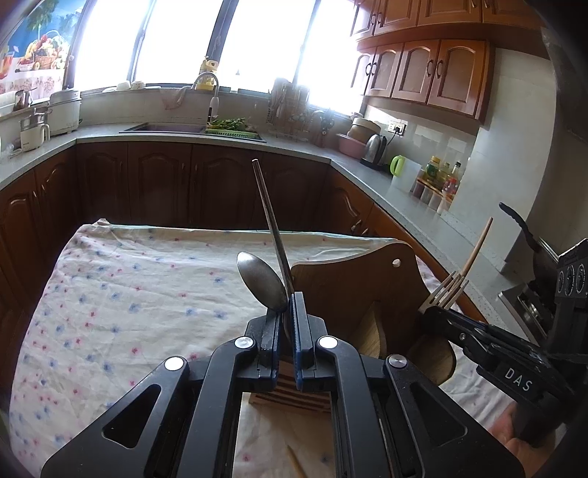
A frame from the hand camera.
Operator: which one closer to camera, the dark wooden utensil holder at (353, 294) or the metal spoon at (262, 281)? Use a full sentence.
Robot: Of the dark wooden utensil holder at (353, 294) and the metal spoon at (262, 281), the shallower in depth is the metal spoon.
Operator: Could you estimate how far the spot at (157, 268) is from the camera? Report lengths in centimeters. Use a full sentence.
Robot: The spot at (157, 268) lies at roughly 30.7 centimeters from the camera.
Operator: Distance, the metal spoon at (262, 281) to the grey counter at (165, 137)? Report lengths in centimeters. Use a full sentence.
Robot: The Euclidean distance from the metal spoon at (262, 281) to the grey counter at (165, 137) measures 108.6 centimeters.
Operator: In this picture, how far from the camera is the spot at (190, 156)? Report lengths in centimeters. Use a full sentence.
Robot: The z-distance from the camera to the spot at (190, 156) is 98.3 centimeters.
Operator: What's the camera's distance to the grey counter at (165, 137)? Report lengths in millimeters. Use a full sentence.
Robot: Relative to the camera, the grey counter at (165, 137) sits at a depth of 893 millimeters.
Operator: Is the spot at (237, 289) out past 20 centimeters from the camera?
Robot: yes
